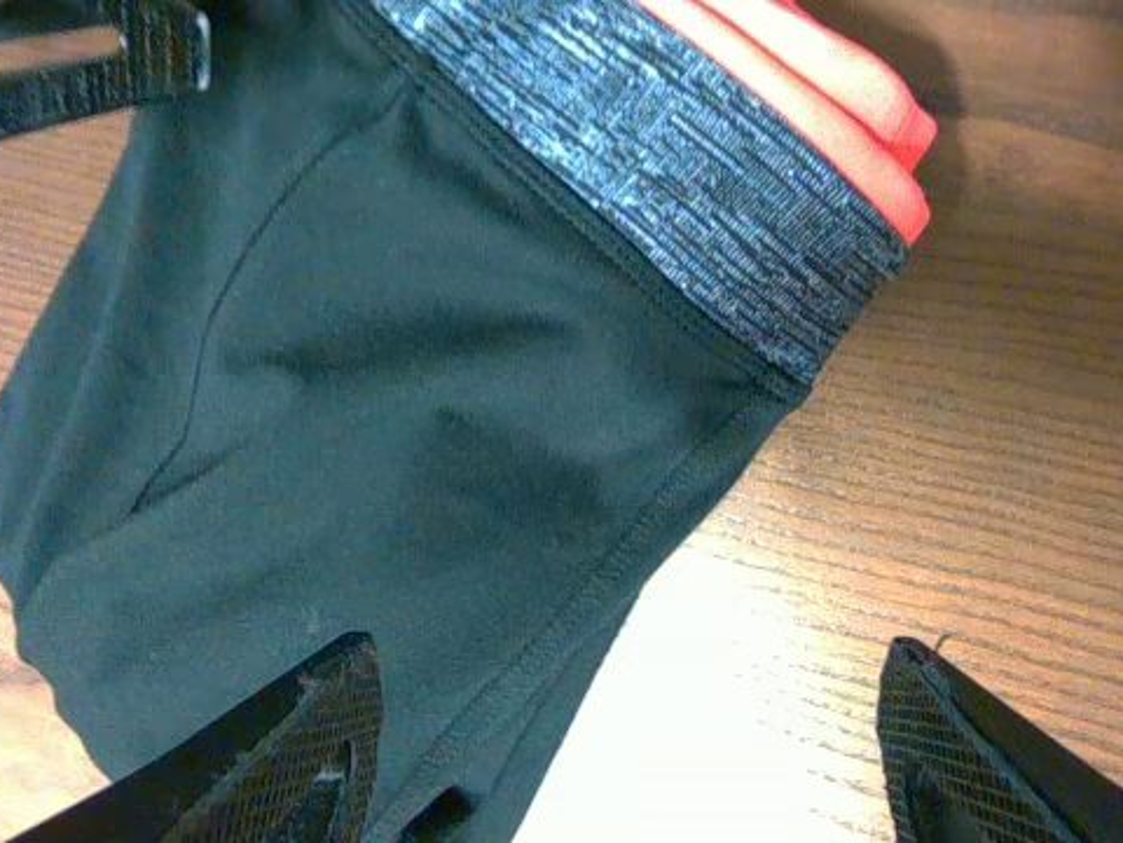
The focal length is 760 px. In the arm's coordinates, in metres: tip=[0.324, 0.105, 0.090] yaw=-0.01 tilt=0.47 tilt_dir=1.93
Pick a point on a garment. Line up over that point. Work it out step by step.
Garment: pixel (256, 420)
Spot straight below the gripper: (705, 560)
Error right in the picture: about -0.117 m
Error up in the picture: about 0.035 m
Picture right, in the arm's axes = (cos(yaw), sin(yaw)) = (cos(-0.01), sin(-0.01)) = (1.000, -0.010)
Picture up, in the arm's axes = (-sin(yaw), cos(yaw)) = (0.010, 1.000)
Move = error right * picture right + error up * picture up = -0.117 * (1.000, -0.010) + 0.035 * (0.010, 1.000) = (-0.117, 0.036) m
Goal = tip + move = (0.324, 0.105) + (-0.117, 0.036) = (0.207, 0.141) m
Distance to move = sqrt((-0.117)^2 + 0.036^2) = 0.122 m
Lined up already (within 0.02 m)? 0.122 >= 0.02, so no
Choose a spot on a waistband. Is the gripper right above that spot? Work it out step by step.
Waistband: pixel (681, 160)
Spot straight below the gripper: (705, 560)
Error right in the picture: about -0.001 m
Error up in the picture: about 0.086 m
Picture right, in the arm's axes = (cos(yaw), sin(yaw)) = (cos(-0.01), sin(-0.01)) = (1.000, -0.010)
Picture up, in the arm's axes = (-sin(yaw), cos(yaw)) = (0.010, 1.000)
Move = error right * picture right + error up * picture up = -0.001 * (1.000, -0.010) + 0.086 * (0.010, 1.000) = (0.000, 0.086) m
Goal = tip + move = (0.324, 0.105) + (0.000, 0.086) = (0.324, 0.191) m
Distance to move = sqrt(0.000^2 + 0.086^2) = 0.086 m
Lined up (within 0.02 m)? 0.086 >= 0.02, so no
